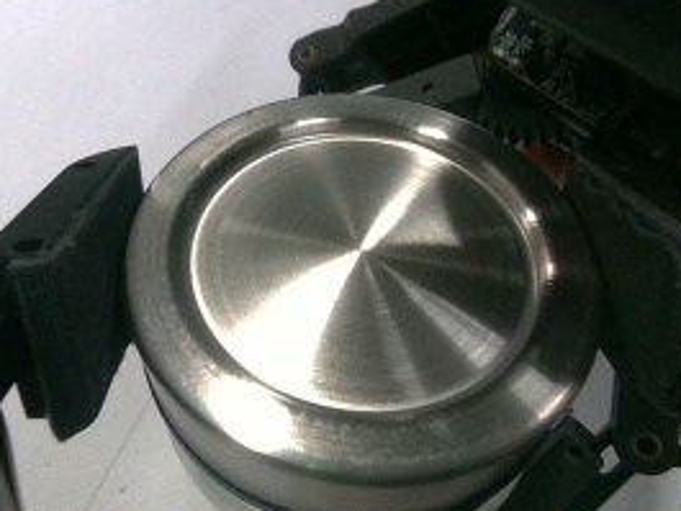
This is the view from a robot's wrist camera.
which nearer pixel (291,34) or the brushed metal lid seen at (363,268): The brushed metal lid seen at (363,268)
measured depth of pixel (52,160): 26.8cm
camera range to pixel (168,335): 7.4cm
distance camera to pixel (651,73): 8.5cm
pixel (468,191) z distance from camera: 9.0cm
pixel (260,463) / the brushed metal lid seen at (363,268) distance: 3.0cm
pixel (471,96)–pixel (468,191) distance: 4.5cm
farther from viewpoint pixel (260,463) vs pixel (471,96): Pixel (471,96)
